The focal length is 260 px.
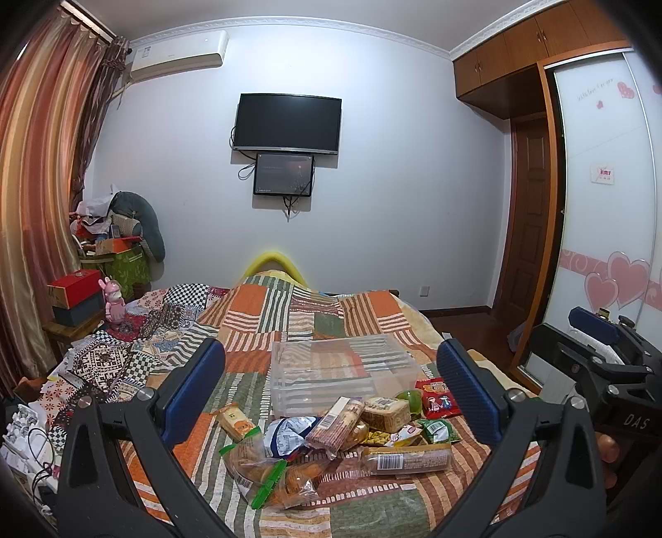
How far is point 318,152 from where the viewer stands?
1.612 m

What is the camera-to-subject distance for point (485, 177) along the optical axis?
1945 mm

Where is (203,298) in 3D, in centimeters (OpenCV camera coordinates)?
(-60.9, 14.7, 109.7)

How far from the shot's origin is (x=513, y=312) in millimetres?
1886

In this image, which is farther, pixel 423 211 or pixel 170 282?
pixel 423 211

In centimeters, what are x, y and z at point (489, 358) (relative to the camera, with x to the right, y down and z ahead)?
(113.4, 65.4, 148.8)

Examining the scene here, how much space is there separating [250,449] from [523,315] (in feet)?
7.725

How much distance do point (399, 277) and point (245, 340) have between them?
155.4cm

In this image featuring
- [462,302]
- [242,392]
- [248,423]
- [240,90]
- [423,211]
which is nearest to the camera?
[248,423]

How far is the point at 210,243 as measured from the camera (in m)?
1.684

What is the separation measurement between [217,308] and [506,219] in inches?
98.70

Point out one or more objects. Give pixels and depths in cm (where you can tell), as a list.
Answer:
- green cup (410, 399)
- long biscuit roll (408, 459): 23.4 cm
- wardrobe (600, 232)
- TV (288, 124): 152.0 cm
- empty clear plastic bin (339, 375)
- red packet (439, 399): 36.8 cm

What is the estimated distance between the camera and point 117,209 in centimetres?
130.6

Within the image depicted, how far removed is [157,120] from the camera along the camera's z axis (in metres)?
1.361

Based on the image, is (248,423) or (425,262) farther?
(425,262)

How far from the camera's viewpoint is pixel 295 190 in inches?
64.63

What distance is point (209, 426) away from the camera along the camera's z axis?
1.062 feet

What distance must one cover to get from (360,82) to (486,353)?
227.3cm
